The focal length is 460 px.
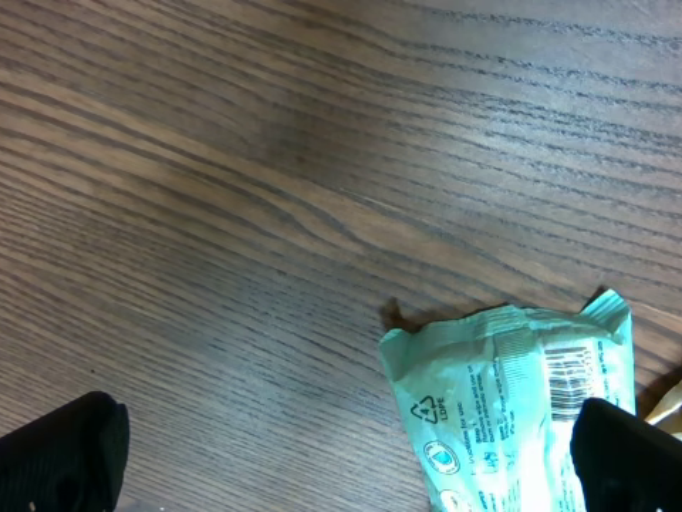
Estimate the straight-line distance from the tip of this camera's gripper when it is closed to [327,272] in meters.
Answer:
0.07

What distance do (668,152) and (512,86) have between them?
0.05m

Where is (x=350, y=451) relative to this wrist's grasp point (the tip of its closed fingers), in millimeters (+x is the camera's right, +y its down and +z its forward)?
(5, 45, 90)

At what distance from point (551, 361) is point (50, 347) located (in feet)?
0.63

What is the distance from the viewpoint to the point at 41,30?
0.502 ft

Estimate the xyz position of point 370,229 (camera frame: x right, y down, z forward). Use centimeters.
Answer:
(1.0, -0.9, 15.9)

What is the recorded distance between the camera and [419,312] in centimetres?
16.5

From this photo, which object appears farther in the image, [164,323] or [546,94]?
[164,323]

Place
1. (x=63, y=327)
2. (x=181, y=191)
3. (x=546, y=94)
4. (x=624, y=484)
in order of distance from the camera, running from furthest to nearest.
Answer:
(x=63, y=327) → (x=181, y=191) → (x=546, y=94) → (x=624, y=484)

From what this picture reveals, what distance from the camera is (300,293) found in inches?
6.63

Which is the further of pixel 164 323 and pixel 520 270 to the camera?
pixel 164 323

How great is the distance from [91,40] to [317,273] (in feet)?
0.36

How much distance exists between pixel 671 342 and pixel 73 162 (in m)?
0.22

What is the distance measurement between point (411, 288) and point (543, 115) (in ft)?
0.23

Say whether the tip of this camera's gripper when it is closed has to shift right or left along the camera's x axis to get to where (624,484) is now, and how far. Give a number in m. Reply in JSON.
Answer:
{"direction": "right", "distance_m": 0.050}

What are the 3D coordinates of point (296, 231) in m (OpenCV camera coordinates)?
(-0.016, -0.009, 0.162)

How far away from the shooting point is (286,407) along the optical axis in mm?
183

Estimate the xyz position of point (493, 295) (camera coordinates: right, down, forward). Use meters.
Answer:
(0.053, 0.014, 0.160)

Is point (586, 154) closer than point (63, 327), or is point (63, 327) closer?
point (586, 154)

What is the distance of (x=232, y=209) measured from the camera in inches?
6.41

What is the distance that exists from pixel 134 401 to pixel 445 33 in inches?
7.15

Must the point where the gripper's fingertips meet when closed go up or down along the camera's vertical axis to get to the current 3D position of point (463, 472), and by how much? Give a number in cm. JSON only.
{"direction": "down", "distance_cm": 3.8}

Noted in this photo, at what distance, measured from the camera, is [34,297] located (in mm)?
183

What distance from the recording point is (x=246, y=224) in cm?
16.4

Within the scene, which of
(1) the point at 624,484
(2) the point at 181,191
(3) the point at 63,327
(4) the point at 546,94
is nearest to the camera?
(1) the point at 624,484

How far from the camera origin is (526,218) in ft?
0.50

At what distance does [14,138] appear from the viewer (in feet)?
0.54
